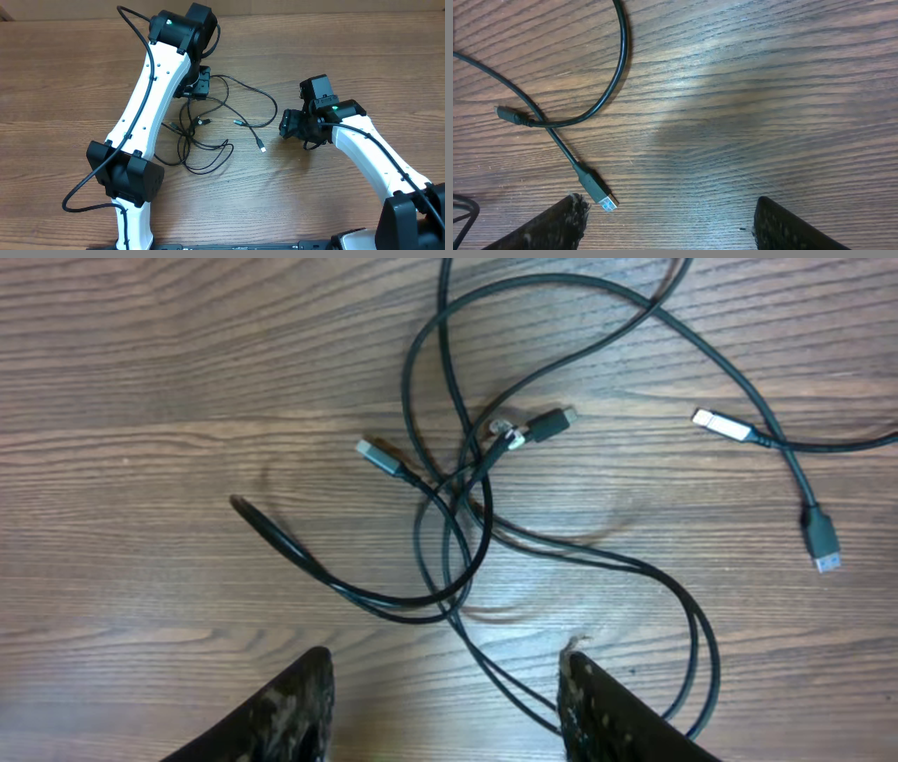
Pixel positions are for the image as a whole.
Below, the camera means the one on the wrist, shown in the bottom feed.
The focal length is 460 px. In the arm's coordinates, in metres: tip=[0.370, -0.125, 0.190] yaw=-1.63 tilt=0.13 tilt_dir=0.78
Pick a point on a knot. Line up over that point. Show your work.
Knot: pixel (470, 469)
Spot straight below the gripper: (481, 454)
Offset right in the image ≈ -0.006 m
Offset up in the image ≈ -0.010 m
Image right, in the arm's axes = (cos(yaw), sin(yaw)) = (cos(-1.63), sin(-1.63)) = (-0.059, -0.998)
Image up, in the arm's axes = (-sin(yaw), cos(yaw)) = (0.998, -0.059)
Move = offset right × image right + offset up × image up = -0.006 × (-0.059, -0.998) + (-0.010) × (0.998, -0.059) = (-0.010, 0.007) m
New position = tip + move = (0.370, -0.125) + (-0.010, 0.007) = (0.360, -0.118) m
Distance to move = √((-0.010)² + 0.007²) = 0.012 m
Lined up already (within 0.02 m)? 0.012 < 0.02, so yes
